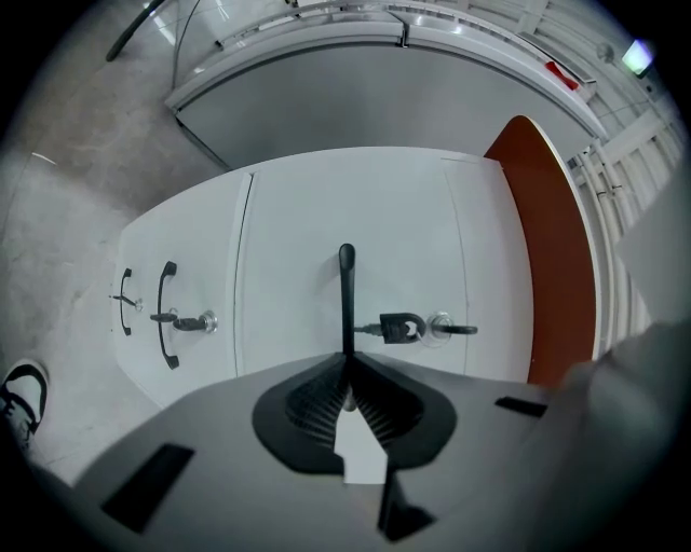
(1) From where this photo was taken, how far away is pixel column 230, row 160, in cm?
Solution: 48.7
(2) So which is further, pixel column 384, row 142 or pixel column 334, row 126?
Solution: pixel column 384, row 142
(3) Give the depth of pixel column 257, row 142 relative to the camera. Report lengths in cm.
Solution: 43.6
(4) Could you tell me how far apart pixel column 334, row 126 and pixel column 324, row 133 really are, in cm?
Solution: 4.2
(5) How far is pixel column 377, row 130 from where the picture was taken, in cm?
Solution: 42.2
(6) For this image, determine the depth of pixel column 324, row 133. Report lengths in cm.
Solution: 43.2
